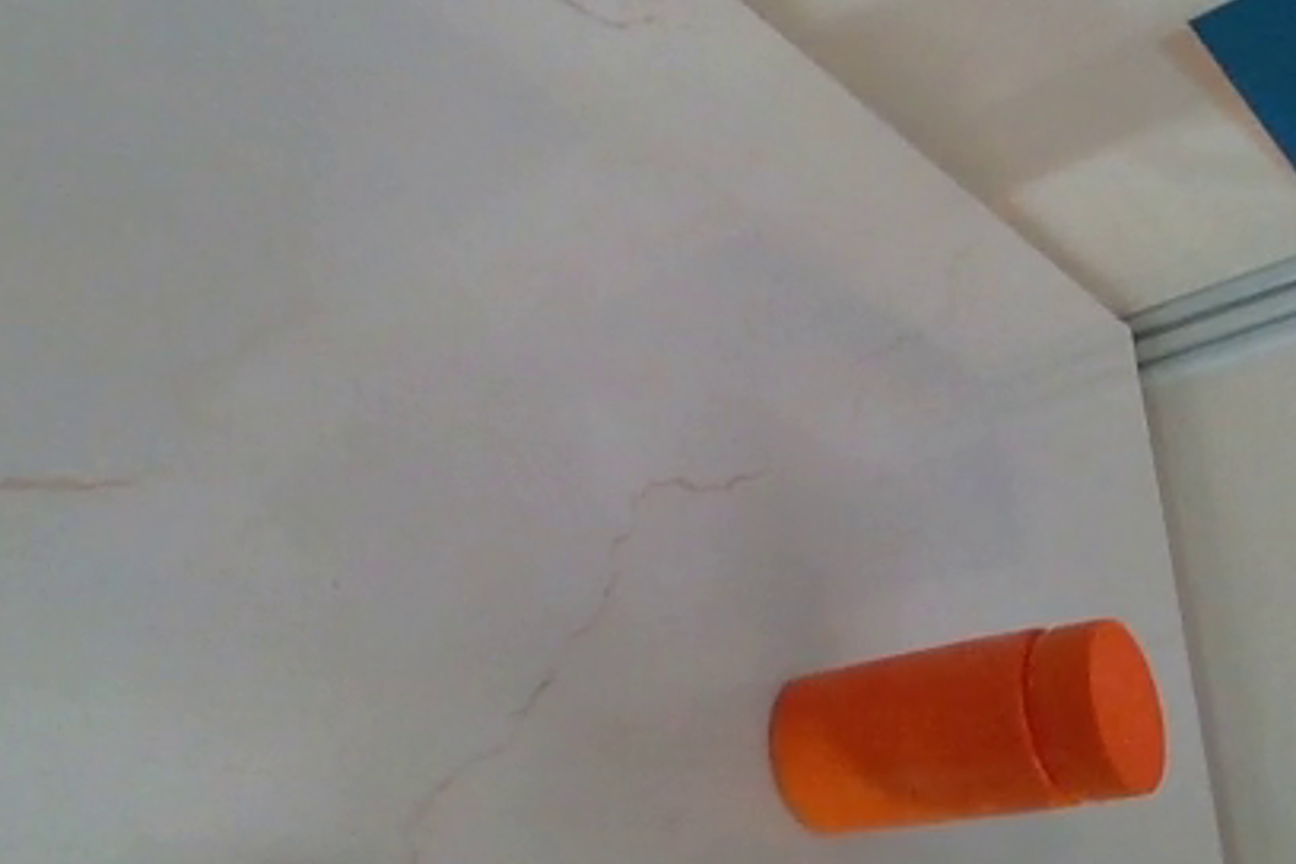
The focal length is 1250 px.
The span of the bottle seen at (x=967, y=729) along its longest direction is 0.118 meters.
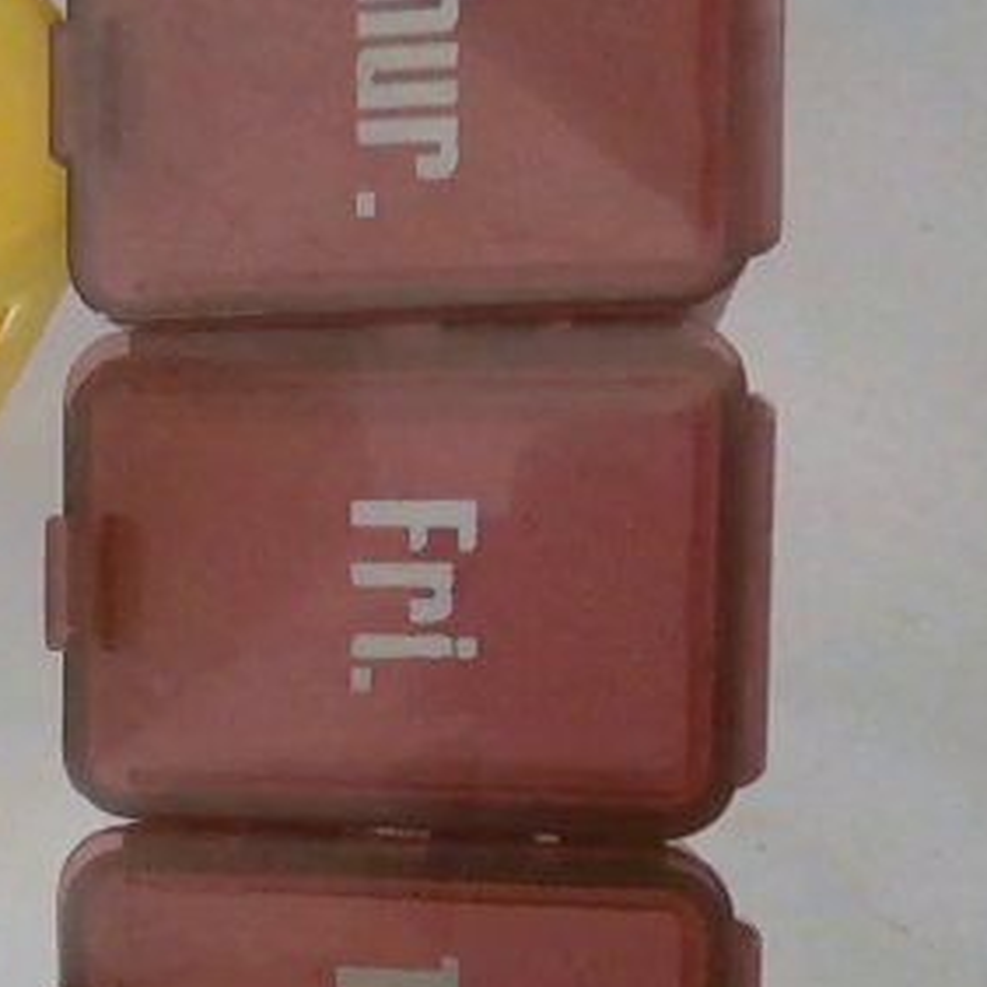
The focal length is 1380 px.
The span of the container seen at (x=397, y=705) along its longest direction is 0.041 meters.
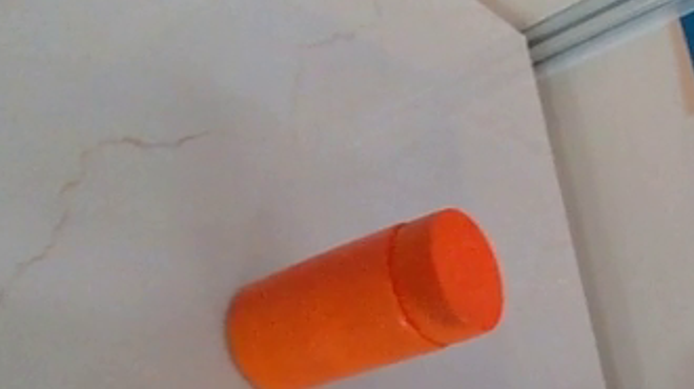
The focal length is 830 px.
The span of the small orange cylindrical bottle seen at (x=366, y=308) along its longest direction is 0.119 meters.
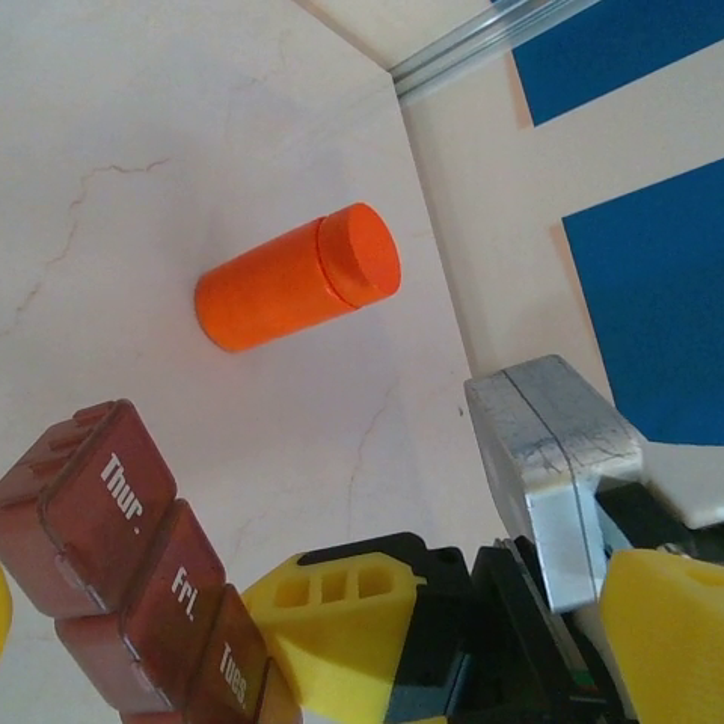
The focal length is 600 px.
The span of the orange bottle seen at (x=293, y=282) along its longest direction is 0.118 meters.
